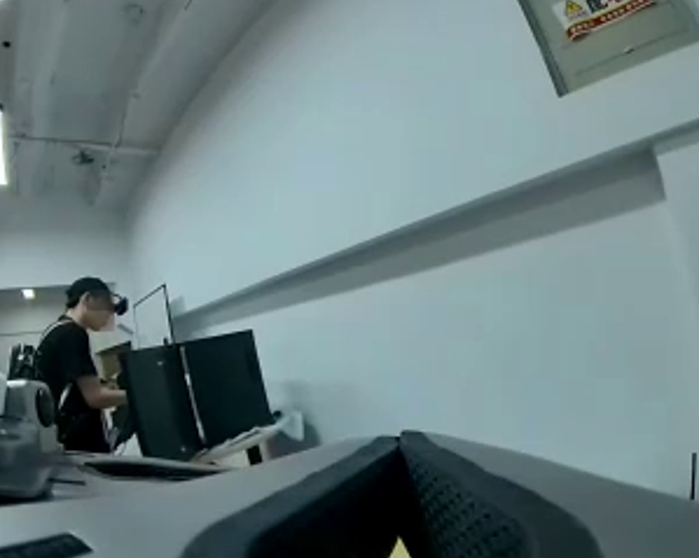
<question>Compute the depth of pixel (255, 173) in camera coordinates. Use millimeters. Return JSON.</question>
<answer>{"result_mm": 1873}</answer>
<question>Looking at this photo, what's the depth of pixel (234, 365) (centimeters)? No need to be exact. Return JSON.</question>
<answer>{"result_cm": 162}</answer>
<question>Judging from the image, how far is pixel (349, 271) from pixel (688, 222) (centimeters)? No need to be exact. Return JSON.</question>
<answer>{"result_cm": 130}</answer>
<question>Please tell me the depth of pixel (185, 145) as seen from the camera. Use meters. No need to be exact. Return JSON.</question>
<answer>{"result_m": 2.63}</answer>
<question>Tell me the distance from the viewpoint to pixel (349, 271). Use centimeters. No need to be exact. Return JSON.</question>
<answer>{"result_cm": 162}</answer>
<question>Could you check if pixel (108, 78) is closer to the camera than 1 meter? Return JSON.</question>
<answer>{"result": false}</answer>
